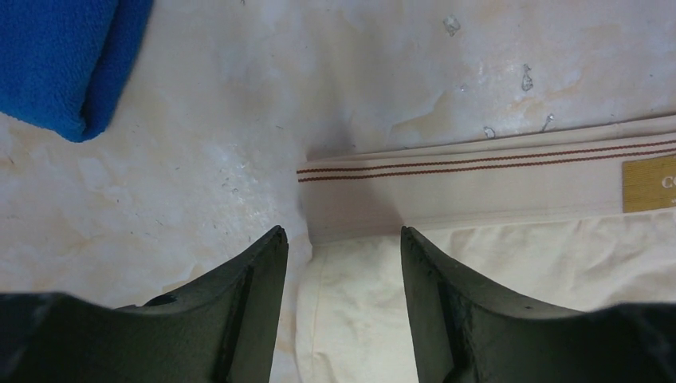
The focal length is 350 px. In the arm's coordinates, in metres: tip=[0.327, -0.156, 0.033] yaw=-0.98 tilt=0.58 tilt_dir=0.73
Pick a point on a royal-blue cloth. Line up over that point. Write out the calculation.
Royal-blue cloth: at (68, 39)
Going straight down, the gripper lands at: (346, 224)
Error right in the image ≈ -0.100 m
Error up in the image ≈ 0.078 m
Image right, in the arm's axes = (cos(yaw), sin(yaw)) = (cos(-0.98), sin(-0.98)) = (0.557, -0.830)
Image up, in the arm's axes = (-sin(yaw), cos(yaw)) = (0.830, 0.557)
Move = error right × image right + error up × image up = -0.100 × (0.557, -0.830) + 0.078 × (0.830, 0.557) = (0.009, 0.126) m
Goal = tip + move = (0.327, -0.156) + (0.009, 0.126) = (0.336, -0.030) m
Distance to move = √(0.009² + 0.126²) = 0.126 m
Already lined up (within 0.02 m)? 0.126 ≥ 0.02, so no
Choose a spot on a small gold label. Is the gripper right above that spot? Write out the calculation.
Small gold label: at (649, 175)
Going straight down, the gripper lands at: (346, 224)
Error right in the image ≈ 0.132 m
Error up in the image ≈ 0.026 m
Image right, in the arm's axes = (cos(yaw), sin(yaw)) = (cos(-0.98), sin(-0.98)) = (0.557, -0.830)
Image up, in the arm's axes = (-sin(yaw), cos(yaw)) = (0.830, 0.557)
Move = error right × image right + error up × image up = 0.132 × (0.557, -0.830) + 0.026 × (0.830, 0.557) = (0.095, -0.095) m
Goal = tip + move = (0.327, -0.156) + (0.095, -0.095) = (0.422, -0.251) m
Distance to move = √(0.095² + (-0.095)²) = 0.134 m
Lined up (within 0.02 m)? 0.134 ≥ 0.02, so no
